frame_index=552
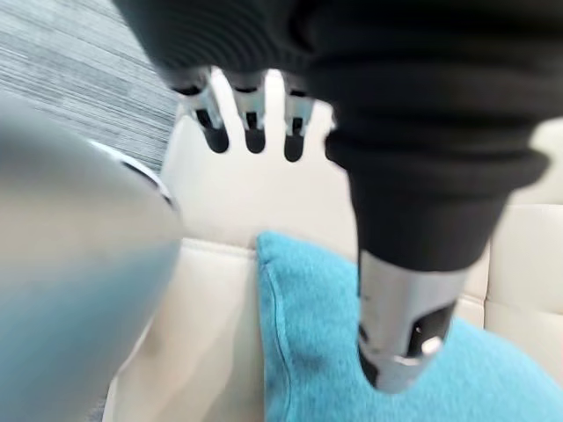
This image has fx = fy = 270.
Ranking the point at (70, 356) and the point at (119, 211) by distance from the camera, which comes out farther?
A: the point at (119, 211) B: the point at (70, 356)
A
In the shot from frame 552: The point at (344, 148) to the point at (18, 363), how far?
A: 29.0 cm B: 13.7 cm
B
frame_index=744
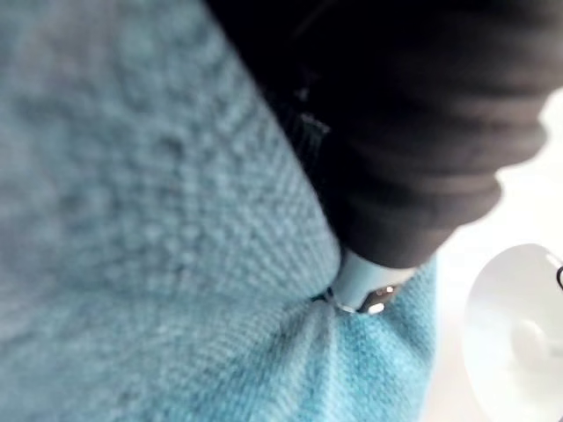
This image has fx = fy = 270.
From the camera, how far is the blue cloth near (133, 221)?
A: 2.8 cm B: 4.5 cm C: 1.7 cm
B
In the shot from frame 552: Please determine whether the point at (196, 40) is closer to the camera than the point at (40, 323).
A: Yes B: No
A
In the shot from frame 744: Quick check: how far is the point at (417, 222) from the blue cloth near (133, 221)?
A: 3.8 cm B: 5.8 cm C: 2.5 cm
B
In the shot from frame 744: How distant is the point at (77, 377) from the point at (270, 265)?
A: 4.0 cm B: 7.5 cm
A
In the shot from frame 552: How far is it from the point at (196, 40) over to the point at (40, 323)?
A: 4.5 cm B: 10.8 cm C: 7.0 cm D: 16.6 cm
B
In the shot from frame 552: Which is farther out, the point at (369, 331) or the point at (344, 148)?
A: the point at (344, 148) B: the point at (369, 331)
B
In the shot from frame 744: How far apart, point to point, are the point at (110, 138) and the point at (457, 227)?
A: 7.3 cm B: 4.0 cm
A
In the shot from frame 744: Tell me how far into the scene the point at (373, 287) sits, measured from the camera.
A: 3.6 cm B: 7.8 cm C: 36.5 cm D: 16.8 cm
B
